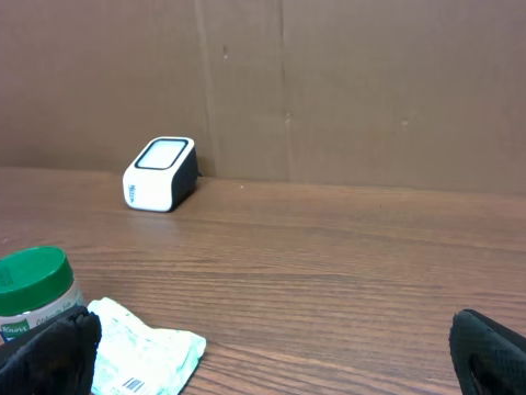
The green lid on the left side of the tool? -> Yes.
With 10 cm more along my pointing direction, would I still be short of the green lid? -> Yes.
